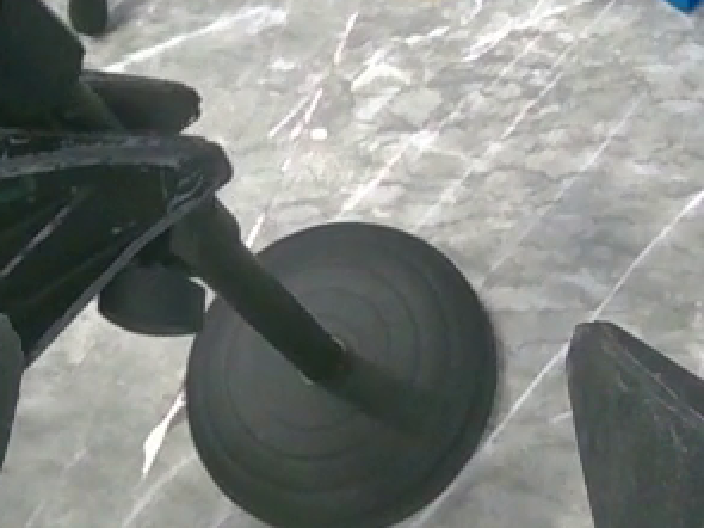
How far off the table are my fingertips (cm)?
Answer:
About 21.2 cm.
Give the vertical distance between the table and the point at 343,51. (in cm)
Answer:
About 0.0 cm.
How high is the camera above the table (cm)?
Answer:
About 34.2 cm.
